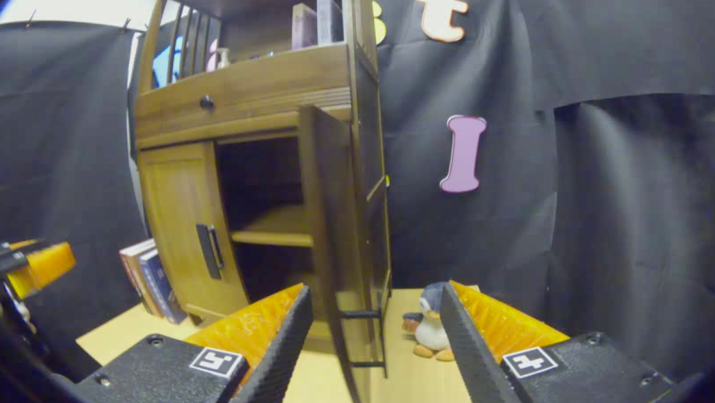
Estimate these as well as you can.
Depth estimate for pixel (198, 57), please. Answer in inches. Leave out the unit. 29.8
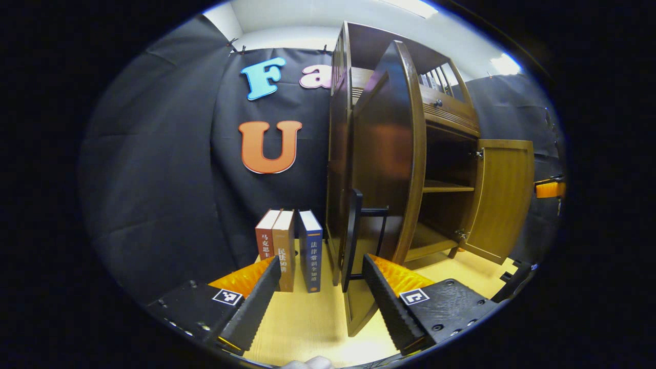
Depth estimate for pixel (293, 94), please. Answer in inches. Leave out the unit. 28.1
